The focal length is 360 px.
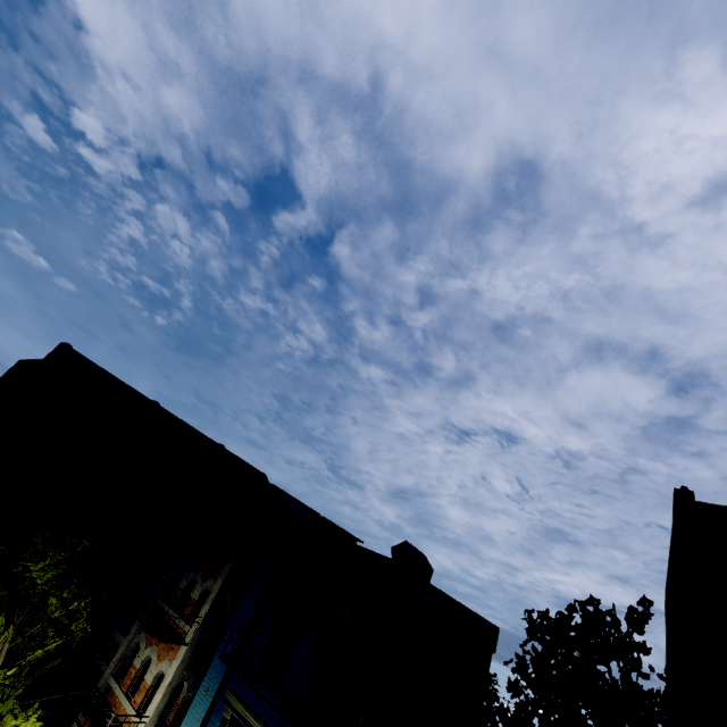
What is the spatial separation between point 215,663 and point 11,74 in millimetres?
114070

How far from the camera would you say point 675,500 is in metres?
7.80

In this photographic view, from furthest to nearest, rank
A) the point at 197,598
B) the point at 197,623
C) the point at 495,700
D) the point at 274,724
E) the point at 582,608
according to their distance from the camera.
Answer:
the point at 197,598 > the point at 197,623 > the point at 274,724 > the point at 495,700 > the point at 582,608

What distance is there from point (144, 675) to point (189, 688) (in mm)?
1712

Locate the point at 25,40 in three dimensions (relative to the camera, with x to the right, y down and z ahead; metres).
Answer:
(-67.40, -64.46, 72.50)

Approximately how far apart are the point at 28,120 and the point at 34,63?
11184 mm

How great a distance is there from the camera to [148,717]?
10.9m

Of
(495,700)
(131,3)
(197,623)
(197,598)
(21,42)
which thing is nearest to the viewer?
(495,700)

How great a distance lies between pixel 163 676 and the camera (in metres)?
12.0

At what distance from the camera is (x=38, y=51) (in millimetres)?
74312

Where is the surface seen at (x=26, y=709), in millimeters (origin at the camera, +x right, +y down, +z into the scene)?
(-10728, 11017, 11578)

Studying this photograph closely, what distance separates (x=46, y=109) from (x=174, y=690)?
113940mm

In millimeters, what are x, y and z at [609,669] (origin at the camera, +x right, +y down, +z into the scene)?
(4149, 5165, 6133)

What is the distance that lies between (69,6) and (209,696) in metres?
117

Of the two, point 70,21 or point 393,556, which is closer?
point 393,556

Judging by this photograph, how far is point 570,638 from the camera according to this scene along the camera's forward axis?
422cm

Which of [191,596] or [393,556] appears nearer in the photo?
[393,556]

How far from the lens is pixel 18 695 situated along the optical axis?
1207 cm

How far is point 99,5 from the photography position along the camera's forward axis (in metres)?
75.5

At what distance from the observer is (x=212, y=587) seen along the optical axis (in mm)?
12992

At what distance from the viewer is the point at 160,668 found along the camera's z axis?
11992mm

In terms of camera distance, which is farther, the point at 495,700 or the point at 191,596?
the point at 191,596

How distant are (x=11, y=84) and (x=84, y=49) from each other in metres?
16.3
